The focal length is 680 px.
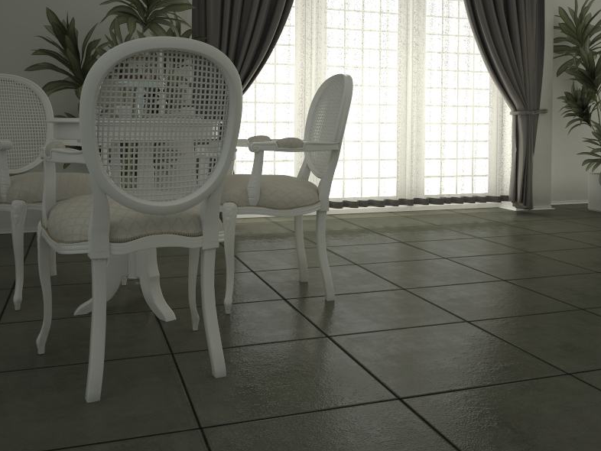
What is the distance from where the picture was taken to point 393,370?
7.53ft

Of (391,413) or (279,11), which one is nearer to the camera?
(391,413)

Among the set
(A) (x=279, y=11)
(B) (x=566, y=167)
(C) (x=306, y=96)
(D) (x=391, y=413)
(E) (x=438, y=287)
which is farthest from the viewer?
(B) (x=566, y=167)

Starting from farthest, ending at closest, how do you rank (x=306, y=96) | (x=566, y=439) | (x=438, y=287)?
1. (x=306, y=96)
2. (x=438, y=287)
3. (x=566, y=439)

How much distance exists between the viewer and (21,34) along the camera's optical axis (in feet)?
16.1

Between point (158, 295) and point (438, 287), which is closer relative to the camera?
point (158, 295)

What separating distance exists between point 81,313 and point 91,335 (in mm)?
928

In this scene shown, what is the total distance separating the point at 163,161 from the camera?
201 inches

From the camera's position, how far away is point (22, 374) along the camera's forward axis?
2281mm

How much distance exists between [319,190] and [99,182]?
1.33 metres

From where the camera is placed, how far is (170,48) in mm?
1887

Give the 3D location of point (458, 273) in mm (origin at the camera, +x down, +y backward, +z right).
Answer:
(260, -3732, 867)

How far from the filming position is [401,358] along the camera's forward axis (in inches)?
94.9

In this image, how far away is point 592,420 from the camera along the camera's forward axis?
191 centimetres

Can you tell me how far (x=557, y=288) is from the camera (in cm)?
339

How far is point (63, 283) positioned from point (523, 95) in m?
4.25

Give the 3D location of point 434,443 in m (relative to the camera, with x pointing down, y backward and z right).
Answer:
(0.55, -1.79, 0.34)

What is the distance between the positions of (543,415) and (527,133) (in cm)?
444

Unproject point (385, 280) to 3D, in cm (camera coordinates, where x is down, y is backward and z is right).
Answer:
(28, -357, 45)

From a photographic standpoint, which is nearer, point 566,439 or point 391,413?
point 566,439

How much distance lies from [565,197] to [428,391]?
5427 millimetres

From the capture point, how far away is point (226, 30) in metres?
5.07

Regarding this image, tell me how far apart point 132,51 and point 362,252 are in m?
2.70
